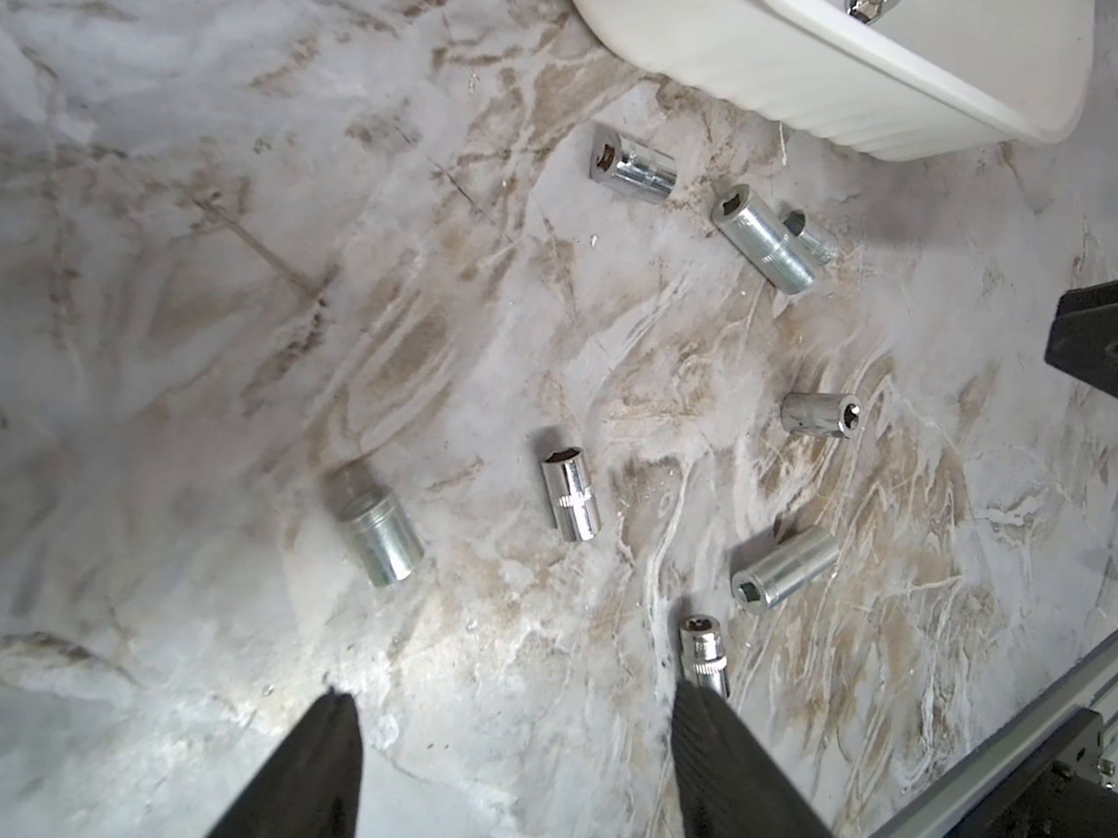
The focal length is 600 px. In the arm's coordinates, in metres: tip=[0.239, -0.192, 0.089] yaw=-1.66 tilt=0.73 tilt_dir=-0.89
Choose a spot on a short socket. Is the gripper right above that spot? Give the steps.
Short socket: pixel (561, 468)
Going straight down, the gripper lands at: (365, 586)
Offset right in the picture ≈ 0.056 m
Offset up in the picture ≈ 0.027 m
Picture right, in the arm's axes = (cos(yaw), sin(yaw)) = (cos(-1.66), sin(-1.66)) = (-0.089, -0.996)
Picture up, in the arm's axes = (-sin(yaw), cos(yaw)) = (0.996, -0.089)
Move = offset right × picture right + offset up × picture up = 0.056 × (-0.089, -0.996) + 0.027 × (0.996, -0.089) = (0.022, -0.058) m
New position = tip + move = (0.239, -0.192) + (0.022, -0.058) = (0.261, -0.250) m
Distance to move = √(0.022² + (-0.058)²) = 0.062 m
Lined up (within 0.02 m)? 0.062 ≥ 0.02, so no
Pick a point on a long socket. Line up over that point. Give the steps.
Long socket: pixel (804, 557)
Going straight down, the gripper lands at: (365, 586)
Offset right in the picture ≈ 0.172 m
Offset up in the picture ≈ -0.014 m (as if seen from straight overhead; perspective puts the point's pixel above the landing spot)
Picture right, in the arm's axes = (cos(yaw), sin(yaw)) = (cos(-1.66), sin(-1.66)) = (-0.089, -0.996)
Picture up, in the arm's axes = (-sin(yaw), cos(yaw)) = (0.996, -0.089)
Move = offset right × picture right + offset up × picture up = 0.172 × (-0.089, -0.996) + (-0.014) × (0.996, -0.089) = (-0.029, -0.170) m
New position = tip + move = (0.239, -0.192) + (-0.029, -0.170) = (0.210, -0.362) m
Distance to move = √((-0.029)² + (-0.170)²) = 0.172 m
Lined up before moving (within 0.02 m)? 0.172 ≥ 0.02, so no
